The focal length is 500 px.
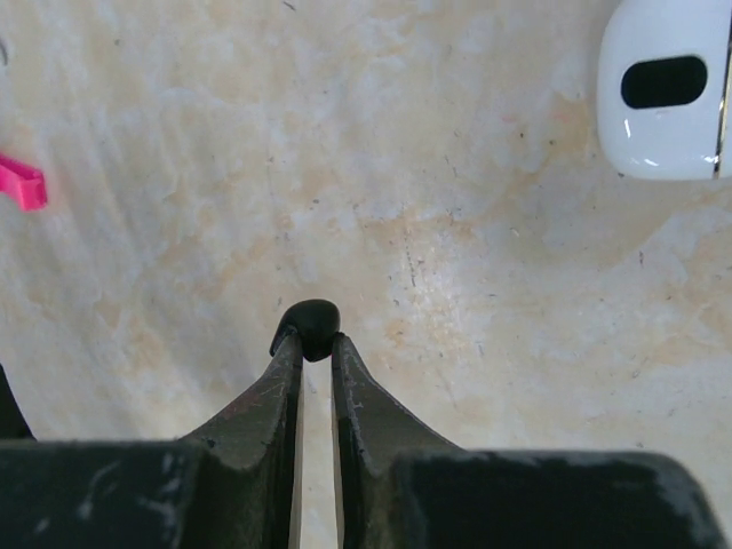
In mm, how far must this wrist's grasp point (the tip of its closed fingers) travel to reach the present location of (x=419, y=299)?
83

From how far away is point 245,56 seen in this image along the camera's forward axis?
23.0 centimetres

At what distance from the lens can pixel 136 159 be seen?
0.982 ft

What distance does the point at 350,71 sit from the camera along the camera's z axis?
20.5 centimetres

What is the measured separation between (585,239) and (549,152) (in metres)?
0.033

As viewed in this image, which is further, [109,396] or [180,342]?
[109,396]

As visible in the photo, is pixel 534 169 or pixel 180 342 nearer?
pixel 534 169

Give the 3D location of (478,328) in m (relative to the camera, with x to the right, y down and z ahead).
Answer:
(0.047, 0.023, 0.210)

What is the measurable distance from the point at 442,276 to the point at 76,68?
0.271m

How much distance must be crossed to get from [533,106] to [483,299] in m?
0.075

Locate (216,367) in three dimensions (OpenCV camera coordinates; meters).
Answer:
(-0.099, 0.062, 0.322)

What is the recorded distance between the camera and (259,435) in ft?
0.252

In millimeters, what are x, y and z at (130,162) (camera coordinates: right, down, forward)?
(-149, -71, 303)

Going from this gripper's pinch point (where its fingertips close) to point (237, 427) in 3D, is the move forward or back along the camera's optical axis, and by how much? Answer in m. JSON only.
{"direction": "back", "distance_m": 0.069}

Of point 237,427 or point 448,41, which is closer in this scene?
point 237,427

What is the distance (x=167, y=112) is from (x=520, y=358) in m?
0.225

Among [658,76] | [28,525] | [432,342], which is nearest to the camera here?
[28,525]

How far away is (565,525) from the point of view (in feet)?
0.104

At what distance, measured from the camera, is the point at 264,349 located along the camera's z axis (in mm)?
288

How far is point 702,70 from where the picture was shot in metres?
0.128

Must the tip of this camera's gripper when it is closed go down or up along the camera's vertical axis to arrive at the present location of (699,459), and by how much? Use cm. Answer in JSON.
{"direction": "down", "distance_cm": 4.4}

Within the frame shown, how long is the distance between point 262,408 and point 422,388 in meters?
0.156

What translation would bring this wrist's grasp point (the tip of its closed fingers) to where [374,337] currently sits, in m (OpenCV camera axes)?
(0.017, 0.009, 0.094)

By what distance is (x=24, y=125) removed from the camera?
360 millimetres

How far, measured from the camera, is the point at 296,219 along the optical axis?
9.63 inches

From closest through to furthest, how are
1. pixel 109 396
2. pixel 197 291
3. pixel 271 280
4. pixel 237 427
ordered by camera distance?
1. pixel 237 427
2. pixel 271 280
3. pixel 197 291
4. pixel 109 396

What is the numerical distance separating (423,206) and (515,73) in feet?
0.196
